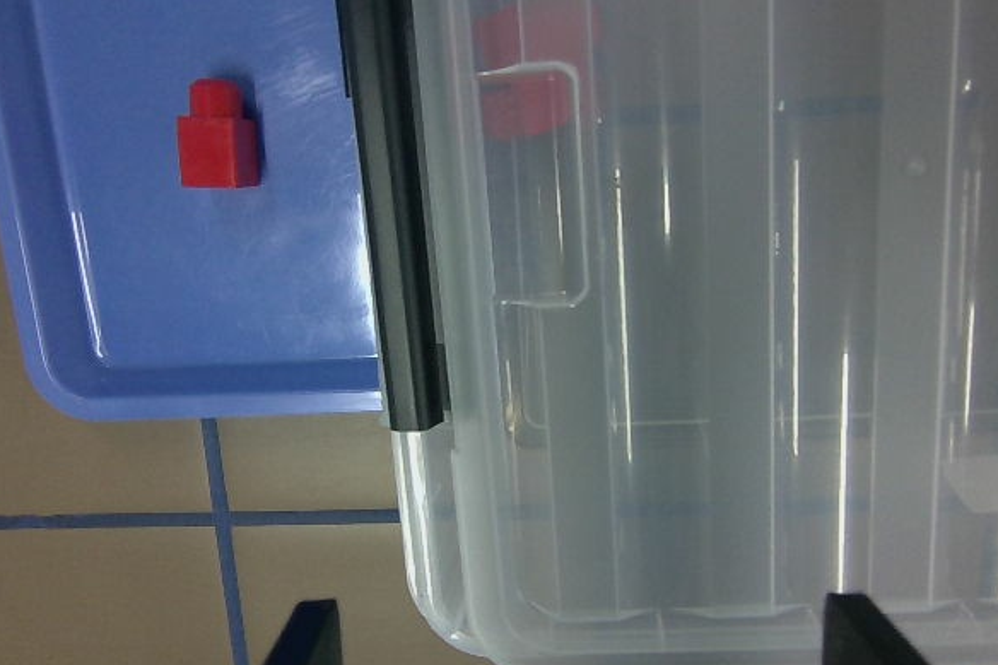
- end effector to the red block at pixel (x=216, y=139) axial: 27.9 cm
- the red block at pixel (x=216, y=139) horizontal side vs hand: left
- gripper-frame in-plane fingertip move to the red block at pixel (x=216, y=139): 17.5 cm to the left, 12.9 cm up
